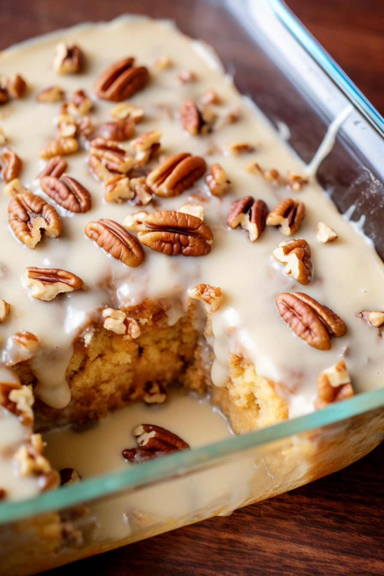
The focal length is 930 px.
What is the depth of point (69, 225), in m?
0.365
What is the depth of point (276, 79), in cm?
43.6
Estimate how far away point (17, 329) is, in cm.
33.8
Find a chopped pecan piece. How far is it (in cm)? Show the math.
Location: (176, 234)
Edges: (139, 232), (213, 241)
Size in pixels = √((213 - 139)² + (241 - 232)²) = 75 px
Physical size ≈ 2.9 cm
Distance = focal length · physical size / size in pixels = 930 · 2.9 / 75 = 36.0 cm
